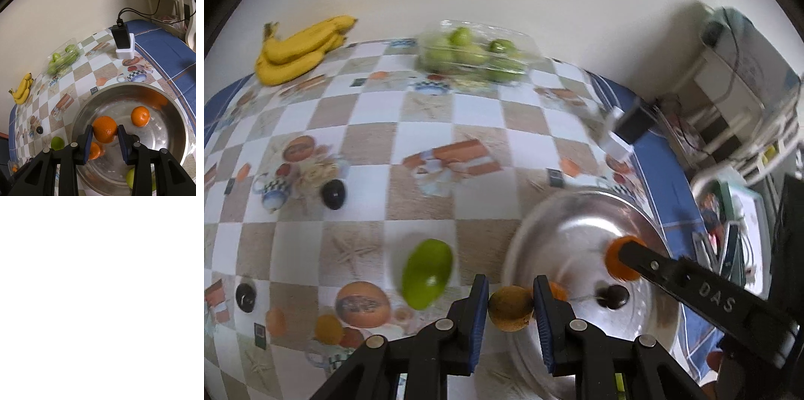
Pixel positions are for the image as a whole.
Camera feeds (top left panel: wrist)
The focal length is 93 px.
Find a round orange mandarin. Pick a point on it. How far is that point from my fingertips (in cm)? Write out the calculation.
Where the fingertips would meet: pixel (104, 129), depth ~ 12.9 cm
Round orange mandarin: pixel (105, 131), depth ~ 11.5 cm
Ahead = object depth - fingertip depth = 11.5 - 12.9 = -1.4 cm
Right of the fingertips ~ 0.0 cm
Down from the fingertips ~ -0.1 cm
Straight-line distance = sqrt(ahead**2 + right**2 + down**2) = sqrt((-1.4)**2 + 0.0**2 + (-0.1)**2) = 1.4 cm
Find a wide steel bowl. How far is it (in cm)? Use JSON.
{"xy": [179, 120], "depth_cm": 12.0}
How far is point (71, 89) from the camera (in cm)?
27.2
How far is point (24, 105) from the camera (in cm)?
39.7
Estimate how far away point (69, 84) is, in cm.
28.4
